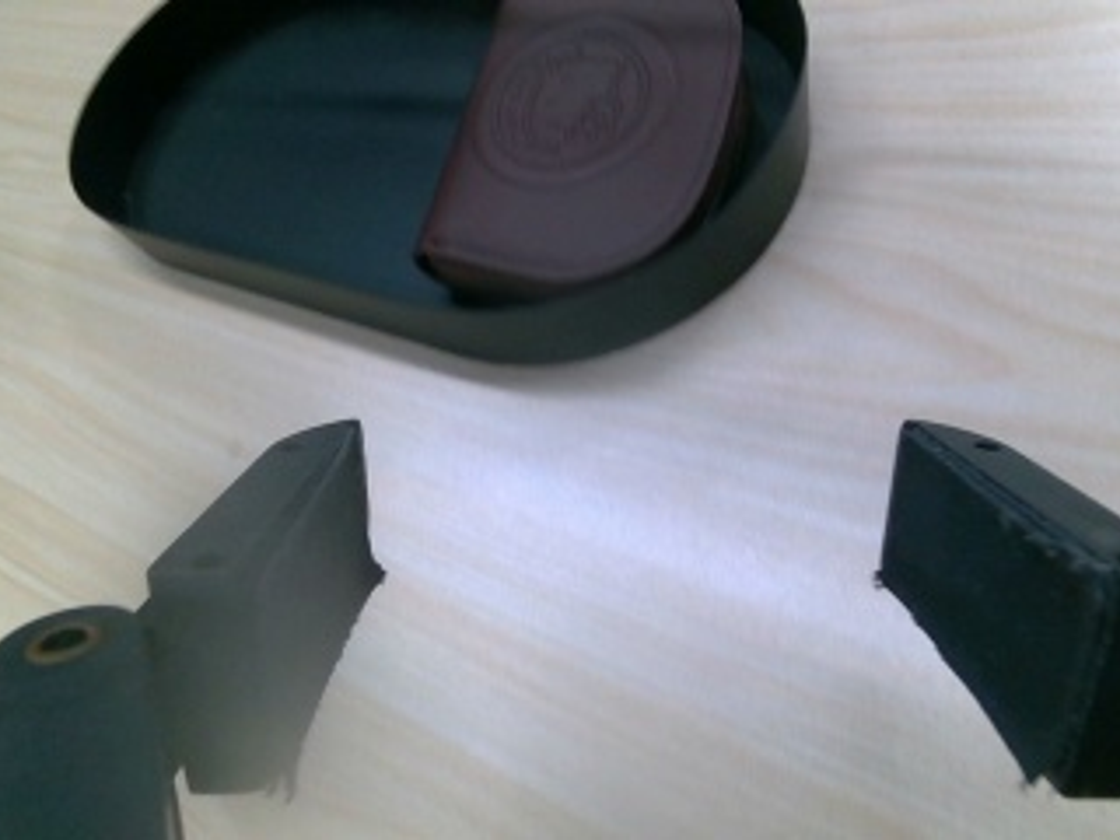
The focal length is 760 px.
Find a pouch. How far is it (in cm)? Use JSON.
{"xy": [589, 131], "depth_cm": 21.3}
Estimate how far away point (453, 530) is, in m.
0.21
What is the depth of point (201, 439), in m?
0.25
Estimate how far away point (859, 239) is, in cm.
20.6
